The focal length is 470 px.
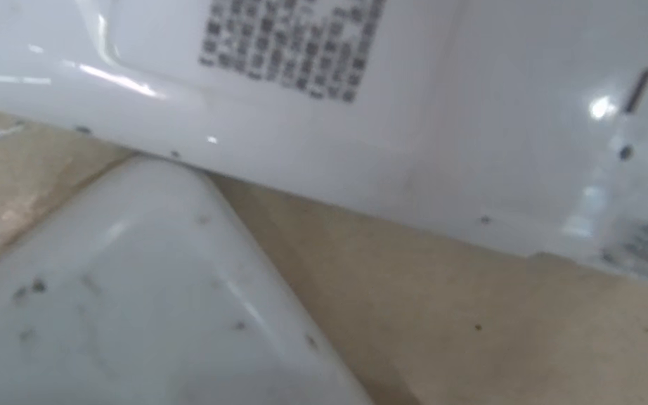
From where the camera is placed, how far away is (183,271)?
6.7 cm

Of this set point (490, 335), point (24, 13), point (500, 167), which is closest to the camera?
point (24, 13)

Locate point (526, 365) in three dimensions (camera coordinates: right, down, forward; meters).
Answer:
(0.041, 0.032, 0.109)

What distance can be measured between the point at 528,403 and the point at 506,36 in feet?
0.256

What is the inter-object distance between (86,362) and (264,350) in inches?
1.08

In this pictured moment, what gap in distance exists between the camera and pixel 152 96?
0.196 feet

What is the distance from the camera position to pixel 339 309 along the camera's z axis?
9.4cm

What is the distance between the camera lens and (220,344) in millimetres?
71

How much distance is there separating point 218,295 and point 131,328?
14 mm

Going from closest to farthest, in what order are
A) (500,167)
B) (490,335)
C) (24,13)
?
(24,13) < (500,167) < (490,335)

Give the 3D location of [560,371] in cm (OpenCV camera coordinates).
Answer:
(4.9, 3.4, 11.1)

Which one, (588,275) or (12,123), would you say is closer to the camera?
(12,123)

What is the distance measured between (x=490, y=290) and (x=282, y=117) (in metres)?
0.059

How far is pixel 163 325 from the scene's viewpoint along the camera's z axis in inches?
2.70

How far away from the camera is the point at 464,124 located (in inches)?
2.80

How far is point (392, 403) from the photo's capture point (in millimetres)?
104

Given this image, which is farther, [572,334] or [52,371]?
[572,334]

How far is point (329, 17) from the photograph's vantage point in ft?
0.202

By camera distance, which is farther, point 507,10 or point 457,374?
point 457,374

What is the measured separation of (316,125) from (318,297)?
0.038 metres

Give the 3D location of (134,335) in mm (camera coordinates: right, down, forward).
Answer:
(-29, 19, 68)

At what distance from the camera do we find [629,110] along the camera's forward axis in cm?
7.9
